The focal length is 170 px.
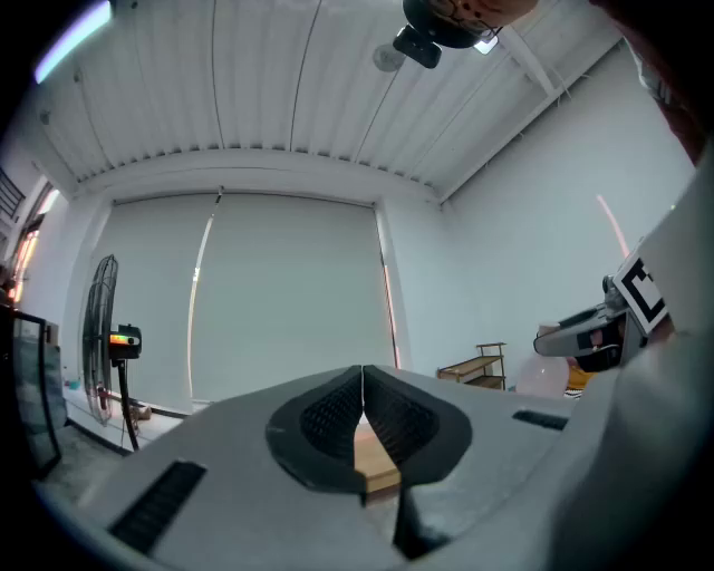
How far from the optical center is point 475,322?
68.09 inches

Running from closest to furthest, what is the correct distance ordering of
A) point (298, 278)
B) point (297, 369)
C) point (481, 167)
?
point (297, 369) → point (298, 278) → point (481, 167)

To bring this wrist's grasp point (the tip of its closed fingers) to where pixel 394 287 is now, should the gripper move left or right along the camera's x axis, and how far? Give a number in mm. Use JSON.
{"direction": "right", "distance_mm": 332}

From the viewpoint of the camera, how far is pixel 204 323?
1.022 m

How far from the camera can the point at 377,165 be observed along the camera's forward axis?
5.824 feet

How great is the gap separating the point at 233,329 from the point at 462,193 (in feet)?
9.625

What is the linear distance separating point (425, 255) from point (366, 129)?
1447mm

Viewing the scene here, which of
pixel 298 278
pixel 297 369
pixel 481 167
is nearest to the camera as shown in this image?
pixel 297 369

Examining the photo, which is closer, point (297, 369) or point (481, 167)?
point (297, 369)

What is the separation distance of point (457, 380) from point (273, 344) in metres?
1.472

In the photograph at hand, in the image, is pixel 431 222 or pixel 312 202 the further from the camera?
pixel 431 222

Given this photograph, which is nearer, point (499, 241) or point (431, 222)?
point (499, 241)

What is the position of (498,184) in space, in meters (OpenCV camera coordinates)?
(1.574, -1.122, 1.416)

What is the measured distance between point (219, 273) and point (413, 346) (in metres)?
1.760

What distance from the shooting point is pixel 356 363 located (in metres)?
1.359

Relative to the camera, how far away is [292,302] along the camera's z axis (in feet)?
4.354

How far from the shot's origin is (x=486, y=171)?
1.516 m

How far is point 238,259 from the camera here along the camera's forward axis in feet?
4.126

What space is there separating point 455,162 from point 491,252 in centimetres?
124.3

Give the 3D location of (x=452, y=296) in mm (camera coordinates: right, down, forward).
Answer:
(1022, 140, 1703)

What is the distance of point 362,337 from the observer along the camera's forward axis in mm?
1447

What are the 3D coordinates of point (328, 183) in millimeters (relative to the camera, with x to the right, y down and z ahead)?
(-331, -1085, 1651)

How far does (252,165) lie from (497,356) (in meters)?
3.166

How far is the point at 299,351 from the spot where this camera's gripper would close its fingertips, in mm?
1313

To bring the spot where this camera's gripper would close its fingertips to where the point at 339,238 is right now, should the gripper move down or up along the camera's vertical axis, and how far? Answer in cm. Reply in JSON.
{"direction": "up", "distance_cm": 51.4}

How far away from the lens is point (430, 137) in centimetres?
140.9

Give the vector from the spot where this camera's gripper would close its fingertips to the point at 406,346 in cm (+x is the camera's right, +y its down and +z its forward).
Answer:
(40.8, 49.9, 128.2)
